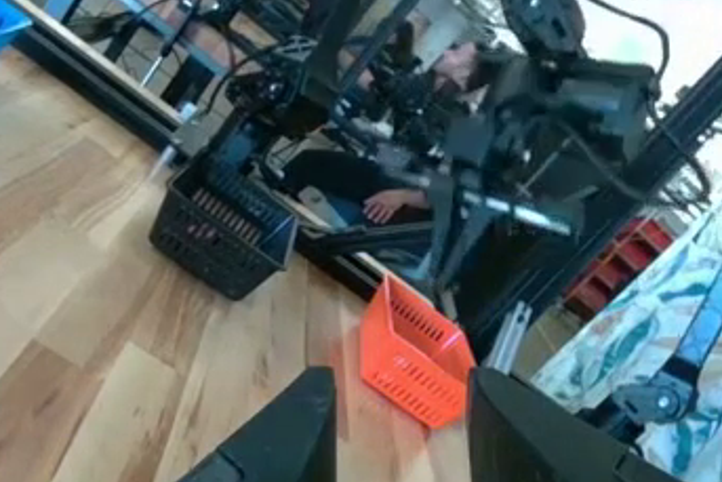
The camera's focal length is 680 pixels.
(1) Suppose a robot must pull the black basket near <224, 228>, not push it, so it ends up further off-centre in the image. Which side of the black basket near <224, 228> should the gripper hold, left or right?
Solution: left
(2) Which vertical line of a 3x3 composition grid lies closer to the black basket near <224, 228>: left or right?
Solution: left
